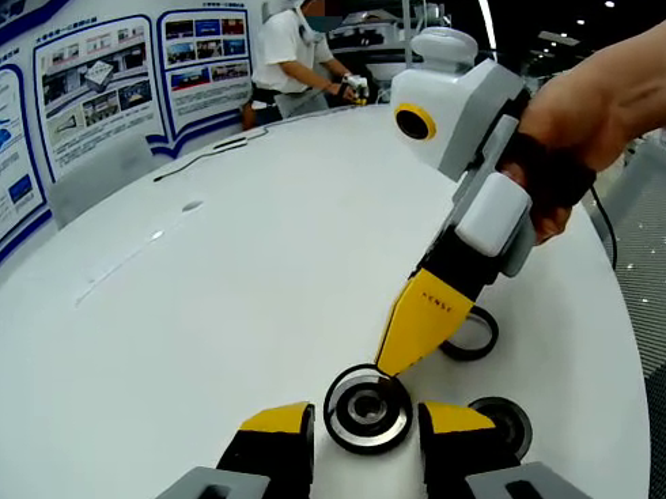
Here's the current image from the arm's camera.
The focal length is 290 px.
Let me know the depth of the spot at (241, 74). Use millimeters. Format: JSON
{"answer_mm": 2233}
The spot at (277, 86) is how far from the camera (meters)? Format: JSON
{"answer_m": 1.326}
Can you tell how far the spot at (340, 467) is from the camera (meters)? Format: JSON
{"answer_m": 0.115}
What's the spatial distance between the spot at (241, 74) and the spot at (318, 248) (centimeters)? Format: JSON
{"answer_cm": 268.8}
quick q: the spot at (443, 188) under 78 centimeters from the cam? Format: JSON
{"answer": true}
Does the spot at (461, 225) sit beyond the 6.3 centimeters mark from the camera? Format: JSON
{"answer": true}
